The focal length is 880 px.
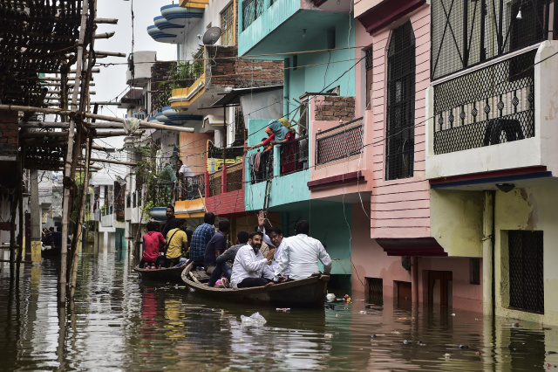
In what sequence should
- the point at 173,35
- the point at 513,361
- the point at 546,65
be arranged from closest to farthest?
the point at 513,361, the point at 546,65, the point at 173,35

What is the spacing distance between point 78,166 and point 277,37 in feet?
21.6

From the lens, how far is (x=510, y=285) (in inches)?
578

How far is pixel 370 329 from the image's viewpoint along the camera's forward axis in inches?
502

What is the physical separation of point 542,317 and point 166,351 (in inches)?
250

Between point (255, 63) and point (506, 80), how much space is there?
62.4 feet

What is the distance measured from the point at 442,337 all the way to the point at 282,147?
11.9 meters

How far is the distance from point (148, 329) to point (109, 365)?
11.4 ft

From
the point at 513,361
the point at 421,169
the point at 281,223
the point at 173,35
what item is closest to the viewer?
the point at 513,361

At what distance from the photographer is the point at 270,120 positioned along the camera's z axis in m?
27.2

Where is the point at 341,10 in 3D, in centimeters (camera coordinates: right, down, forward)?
(147, -414, 2078)

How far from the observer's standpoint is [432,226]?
1509 cm

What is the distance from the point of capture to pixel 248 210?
26375mm

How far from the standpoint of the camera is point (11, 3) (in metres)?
16.0

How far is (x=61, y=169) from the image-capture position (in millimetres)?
24094

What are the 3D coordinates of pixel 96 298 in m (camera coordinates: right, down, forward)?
(-3.85, 2.36, 18.56)

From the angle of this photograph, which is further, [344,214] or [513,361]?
[344,214]

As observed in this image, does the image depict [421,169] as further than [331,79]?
No

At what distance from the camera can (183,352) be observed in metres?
9.95

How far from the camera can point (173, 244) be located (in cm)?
2388

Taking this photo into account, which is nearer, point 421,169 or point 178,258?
point 421,169

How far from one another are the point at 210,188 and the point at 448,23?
1755 centimetres

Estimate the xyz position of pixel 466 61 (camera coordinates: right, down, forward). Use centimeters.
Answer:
(306, -203, 1441)
